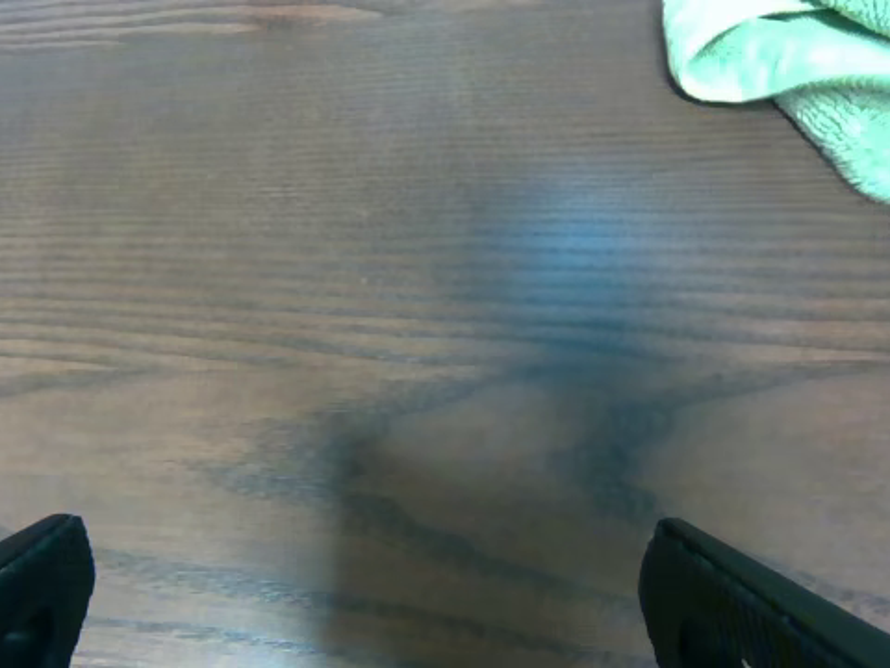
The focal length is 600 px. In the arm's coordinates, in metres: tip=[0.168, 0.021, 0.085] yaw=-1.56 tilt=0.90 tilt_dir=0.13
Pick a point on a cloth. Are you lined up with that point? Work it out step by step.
Cloth: pixel (844, 58)
Spot straight below the gripper: (404, 581)
Gap right in the picture ~ 0.178 m
Gap up in the picture ~ 0.187 m
Picture right, in the arm's axes = (cos(yaw), sin(yaw)) = (cos(-1.56), sin(-1.56)) = (0.011, -1.000)
Picture up, in the arm's axes = (-sin(yaw), cos(yaw)) = (1.000, 0.011)
Move = gap right * picture right + gap up * picture up = 0.178 * (0.011, -1.000) + 0.187 * (1.000, 0.011) = (0.189, -0.176) m
Goal = tip + move = (0.168, 0.021) + (0.189, -0.176) = (0.357, -0.155) m
Length of the move = sqrt(0.189**2 + (-0.176)**2) = 0.258 m
Lined up (within 0.02 m)? 0.258 >= 0.02, so no
